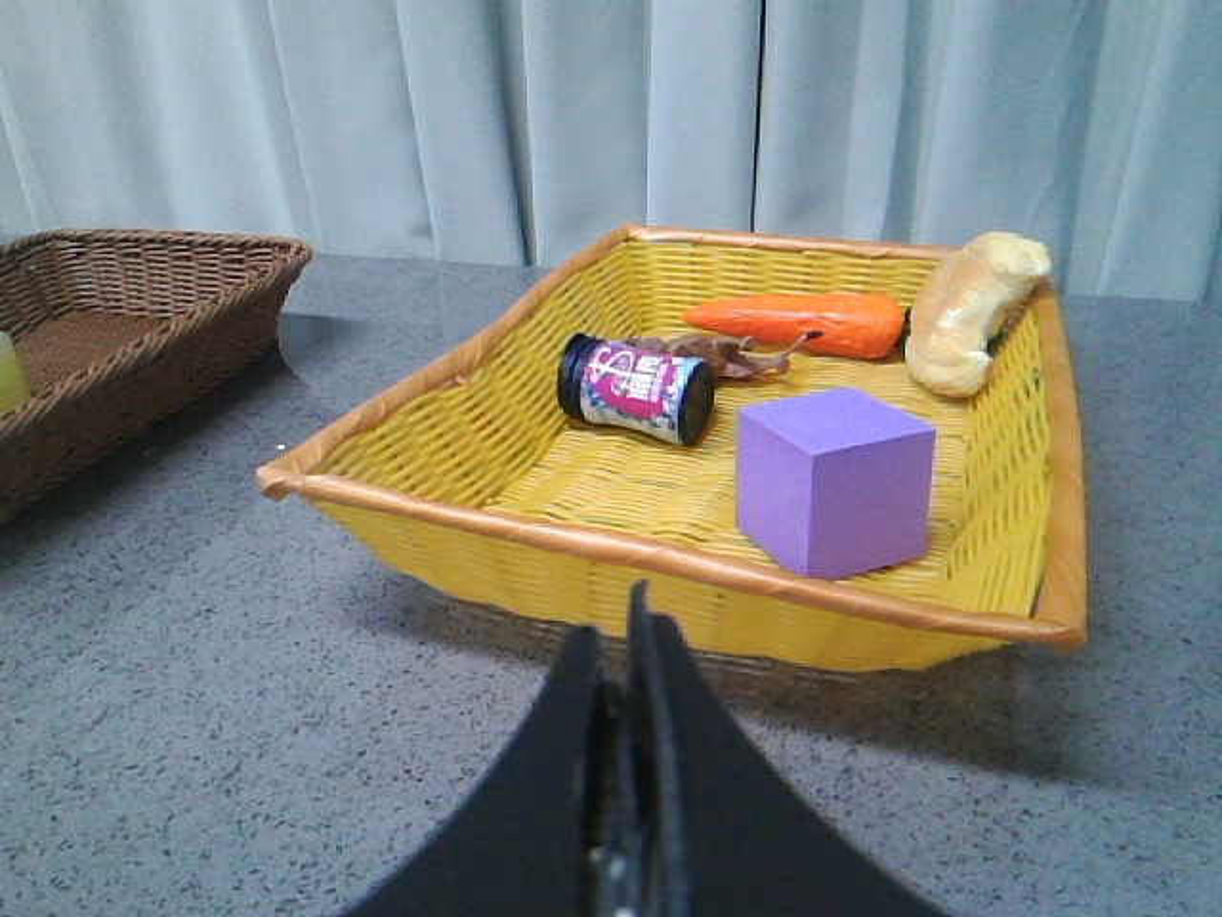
### Which way should the camera pan to push the carrot near column 860, row 323 further from the centre of the view, right or left?
Left

### In top-left-origin pixel coordinates, would checking whether the y of the purple block near column 833, row 472 is below the y of the carrot near column 860, row 323 numerically return true?
No

### Suppose a depth sensor read the purple block near column 833, row 472 as exactly as far away as the carrot near column 860, row 323, and the reading for the carrot near column 860, row 323 was accurate. Was the reading for the purple block near column 833, row 472 too high or too low?
Too high

### With y measured downward from the top of the image, whose center has the higher y number, the purple block near column 833, row 472 or the carrot near column 860, row 323?
The purple block

### With x set to the small dark can near column 617, row 383's center column, would img[:, :x] contain the carrot near column 860, row 323's center?
No

